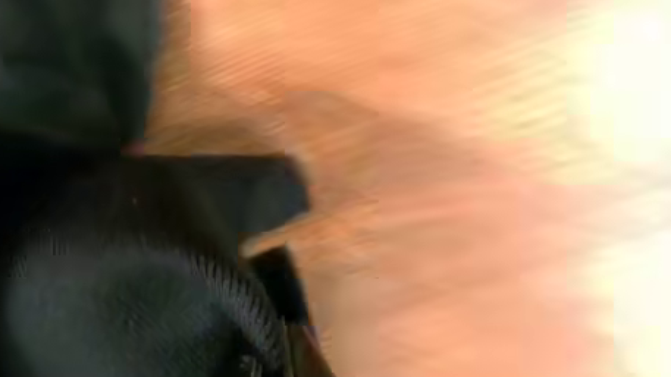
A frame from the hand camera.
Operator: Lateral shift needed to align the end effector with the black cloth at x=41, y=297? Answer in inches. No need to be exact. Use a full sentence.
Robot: The TCP must translate sideways to align with the black cloth at x=41, y=297, by 3 inches to the left.
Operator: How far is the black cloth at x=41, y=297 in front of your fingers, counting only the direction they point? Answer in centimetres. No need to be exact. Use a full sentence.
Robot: Depth-wise, along the approach, the black cloth at x=41, y=297 lies in front of the fingers by 4 centimetres.
